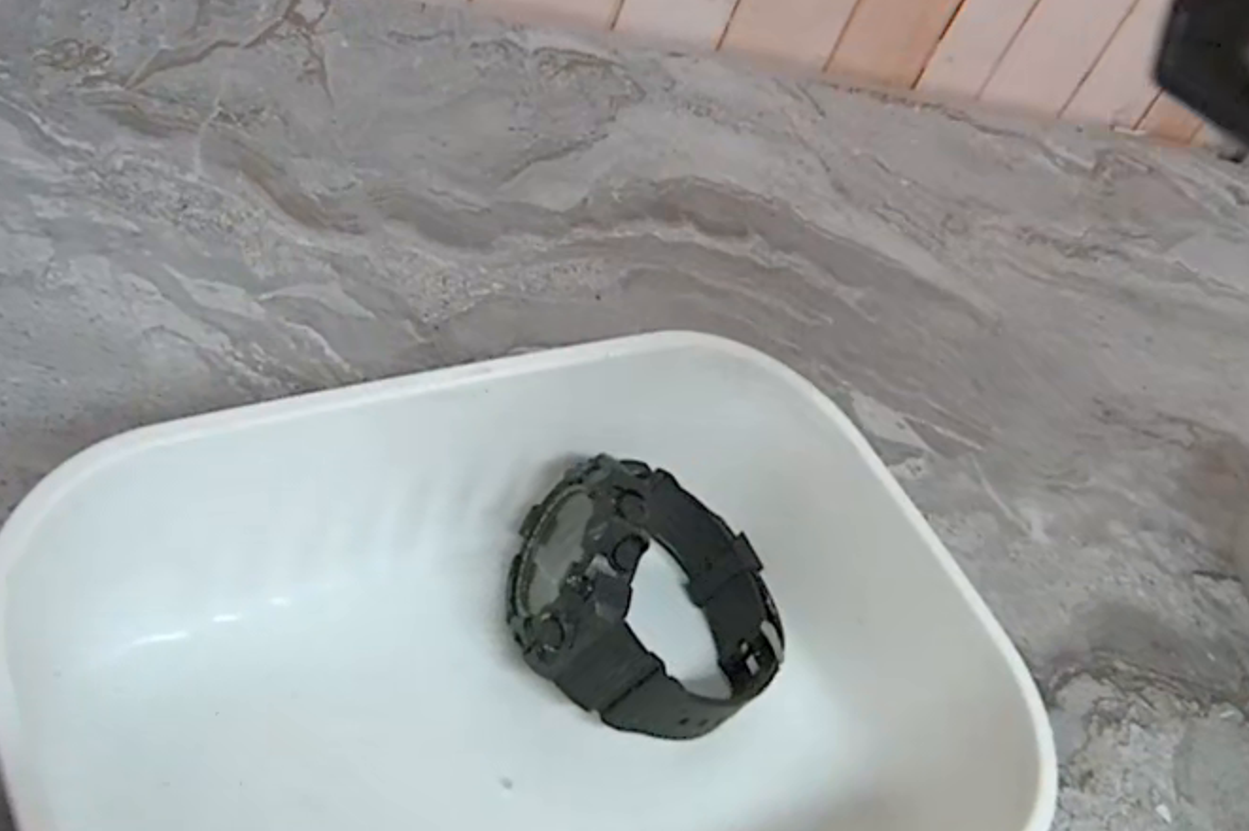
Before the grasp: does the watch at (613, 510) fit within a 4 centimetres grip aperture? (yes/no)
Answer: no
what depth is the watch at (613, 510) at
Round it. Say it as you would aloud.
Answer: thirty-three centimetres
